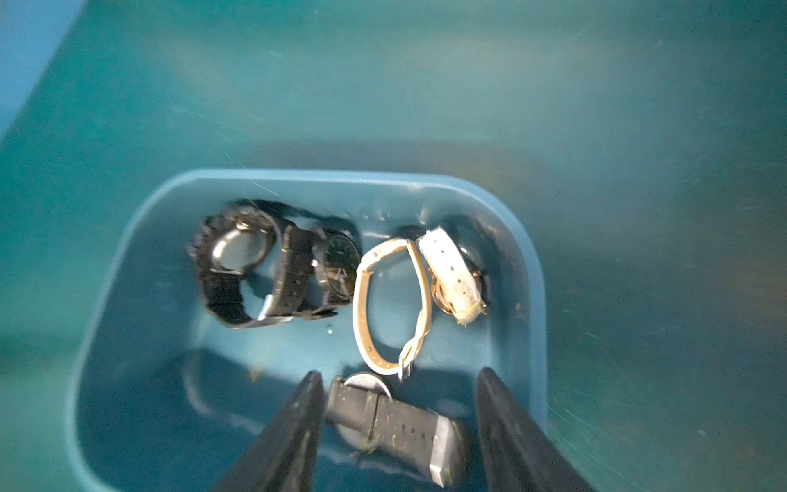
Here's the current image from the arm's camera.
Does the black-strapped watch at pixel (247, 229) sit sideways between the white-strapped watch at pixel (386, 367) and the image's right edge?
No

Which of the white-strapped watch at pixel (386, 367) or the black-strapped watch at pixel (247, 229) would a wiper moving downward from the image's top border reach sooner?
The black-strapped watch

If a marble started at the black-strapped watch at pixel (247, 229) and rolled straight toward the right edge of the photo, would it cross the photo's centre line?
Yes

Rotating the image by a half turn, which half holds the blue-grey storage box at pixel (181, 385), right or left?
Right

